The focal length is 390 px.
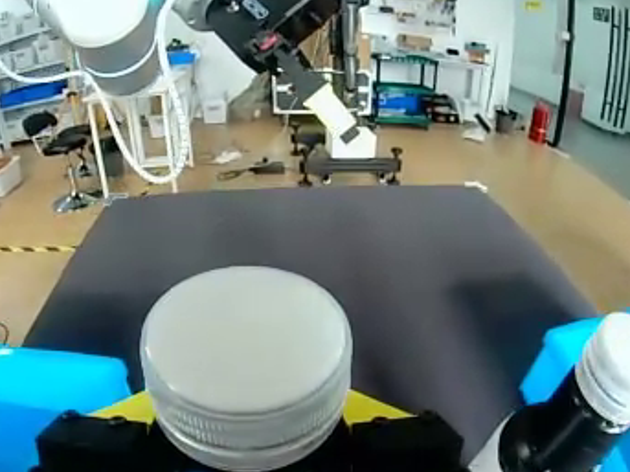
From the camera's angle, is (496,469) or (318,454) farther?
(496,469)

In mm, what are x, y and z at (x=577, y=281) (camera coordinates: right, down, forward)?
(1409, 226, 1715)

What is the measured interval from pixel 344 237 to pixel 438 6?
14.341ft

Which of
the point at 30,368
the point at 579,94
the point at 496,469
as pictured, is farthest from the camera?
the point at 579,94

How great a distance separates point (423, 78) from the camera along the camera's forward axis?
3947 mm

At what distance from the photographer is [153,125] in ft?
9.62

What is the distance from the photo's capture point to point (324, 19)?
1.129ft

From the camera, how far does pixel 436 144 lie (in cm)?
337.8

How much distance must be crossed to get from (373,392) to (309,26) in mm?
345

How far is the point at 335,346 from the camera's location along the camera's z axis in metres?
0.08

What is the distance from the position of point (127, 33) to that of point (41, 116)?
2310 millimetres

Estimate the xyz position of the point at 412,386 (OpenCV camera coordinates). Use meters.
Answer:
(0.090, 0.133, 0.322)

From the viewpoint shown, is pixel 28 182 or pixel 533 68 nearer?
pixel 28 182

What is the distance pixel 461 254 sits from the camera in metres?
0.51

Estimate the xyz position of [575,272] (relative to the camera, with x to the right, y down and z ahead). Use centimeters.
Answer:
(144.9, 18.5, 178.6)

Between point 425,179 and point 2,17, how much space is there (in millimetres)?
4516

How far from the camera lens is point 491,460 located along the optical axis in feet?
0.47

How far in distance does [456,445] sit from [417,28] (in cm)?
462.4

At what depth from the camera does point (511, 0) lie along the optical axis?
12.139 feet

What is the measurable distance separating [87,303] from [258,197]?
1.052 feet

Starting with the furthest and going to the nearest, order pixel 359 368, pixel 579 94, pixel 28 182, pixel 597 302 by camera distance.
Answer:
1. pixel 579 94
2. pixel 28 182
3. pixel 597 302
4. pixel 359 368

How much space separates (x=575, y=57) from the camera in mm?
3095

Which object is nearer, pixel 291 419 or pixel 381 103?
pixel 291 419
